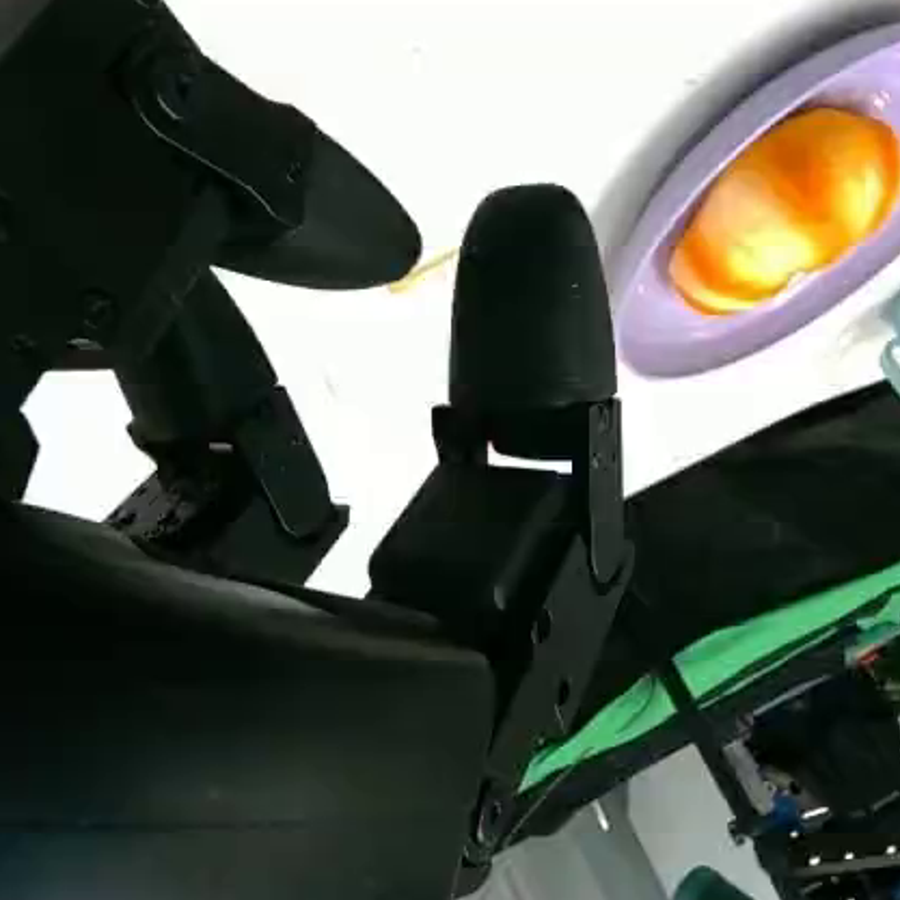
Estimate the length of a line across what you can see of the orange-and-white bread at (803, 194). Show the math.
Real span ≈ 10.3 cm
Edges: (679, 294), (888, 127)
Span in pixels = √((888 - 679)² + (294 - 127)²) = 268 px
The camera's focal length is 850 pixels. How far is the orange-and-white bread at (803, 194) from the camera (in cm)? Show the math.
Depth = focal length × real span / span in pixels = 850 × 10.3 / 268 = 32.7 cm
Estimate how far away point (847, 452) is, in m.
1.02
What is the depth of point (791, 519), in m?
0.99
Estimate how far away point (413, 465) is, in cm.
42.6
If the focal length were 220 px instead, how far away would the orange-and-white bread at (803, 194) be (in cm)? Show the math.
Depth = focal length × real span / span in pixels = 220 × 10.3 / 268 = 8.5 cm
